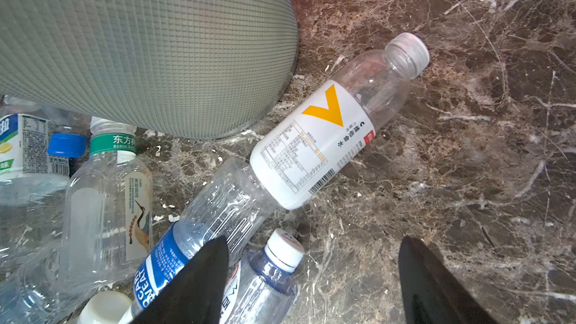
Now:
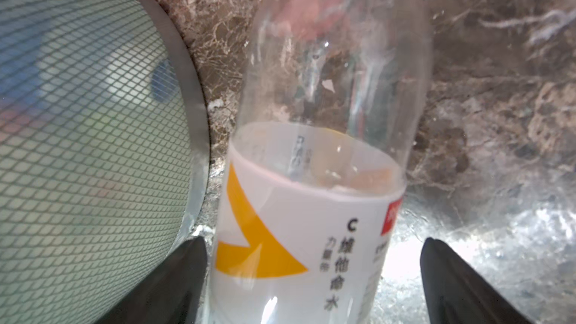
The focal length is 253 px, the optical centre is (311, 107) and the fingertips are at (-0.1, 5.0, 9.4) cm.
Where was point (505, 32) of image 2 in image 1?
[432, 111]
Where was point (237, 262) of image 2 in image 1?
[317, 112]
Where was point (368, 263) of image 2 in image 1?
[359, 139]
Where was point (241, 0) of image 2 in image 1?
[338, 44]
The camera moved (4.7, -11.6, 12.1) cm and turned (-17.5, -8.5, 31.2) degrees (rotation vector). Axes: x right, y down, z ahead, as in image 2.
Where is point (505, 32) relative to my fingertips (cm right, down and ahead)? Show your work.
Match in image 1: (432, 111)
Lens distortion: small
With the camera's turn undone = (432, 111) rotated by (17.5, 8.5, -31.2) degrees = (452, -56)
Parallax in y = -56 - 32 = -88 px
Pixels from centre = -56 - 107 = -163 px
Depth = (focal length * move down - pixels from centre * move ahead) / parallax = (253 * (-11.6) - (-163) * 12.1) / (-88) = (-2934.8 - (-1972.3)) / (-88) = -962.5 / (-88) = 10.9 cm
Right of the camera ~ 8.4 cm
Down from the camera ~ -3.0 cm
Offset = (right, down, depth) - fingertips = (8.4, -3.0, 10.9) - (-0.1, 5.0, 9.4) = (8.5, -8.0, 1.5) cm
Would closing now pinch that exact spot? no
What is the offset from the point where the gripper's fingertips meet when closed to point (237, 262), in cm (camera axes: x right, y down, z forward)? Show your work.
Match in image 1: (317, 112)
Lens distortion: small
With the camera's turn undone = (317, 112) rotated by (17.5, 8.5, -31.2) degrees = (335, 21)
Parallax in y = 21 - 262 = -241 px
Pixels from centre = 21 - 107 = -86 px
Depth = (focal length * move down - pixels from centre * move ahead) / parallax = (253 * (-11.6) - (-86) * 12.1) / (-241) = (-2934.8 - (-1040.6)) / (-241) = -1894.2 / (-241) = 7.9 cm
Right of the camera ~ -2.3 cm
Down from the camera ~ 4.5 cm
Offset = (right, down, depth) - fingertips = (-2.3, 4.5, 7.9) - (-0.1, 5.0, 9.4) = (-2.2, -0.5, -1.5) cm
Would closing now pinch that exact spot? maybe
